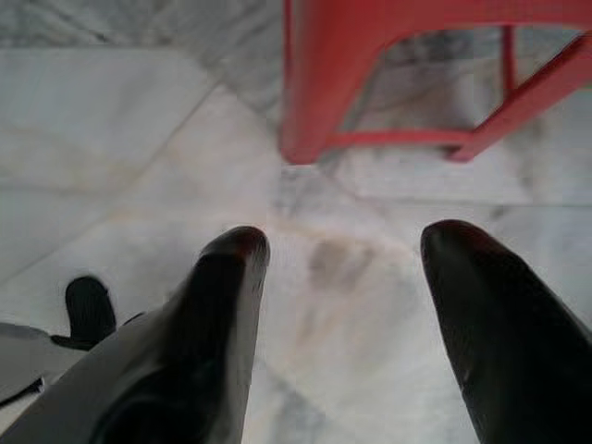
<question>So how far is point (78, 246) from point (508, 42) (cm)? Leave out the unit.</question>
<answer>78.4</answer>
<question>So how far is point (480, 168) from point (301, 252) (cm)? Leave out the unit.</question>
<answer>34.8</answer>
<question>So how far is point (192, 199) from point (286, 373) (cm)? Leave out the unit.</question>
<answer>34.6</answer>
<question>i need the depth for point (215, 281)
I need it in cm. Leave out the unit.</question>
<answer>6.7</answer>
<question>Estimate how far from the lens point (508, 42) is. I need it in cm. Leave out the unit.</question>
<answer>57.4</answer>
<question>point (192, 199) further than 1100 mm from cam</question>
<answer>No.</answer>
